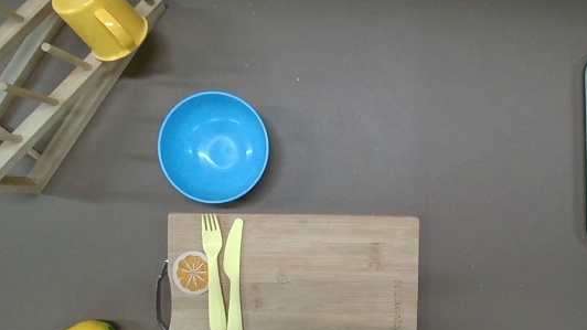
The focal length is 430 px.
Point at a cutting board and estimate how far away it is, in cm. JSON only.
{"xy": [330, 280], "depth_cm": 56.1}
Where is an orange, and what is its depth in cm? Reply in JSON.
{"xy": [191, 274], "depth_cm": 55.7}
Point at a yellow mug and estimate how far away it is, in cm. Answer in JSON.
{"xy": [87, 1], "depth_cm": 44.6}
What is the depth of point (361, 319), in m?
0.562
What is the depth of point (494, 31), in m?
0.564
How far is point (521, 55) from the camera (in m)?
0.565
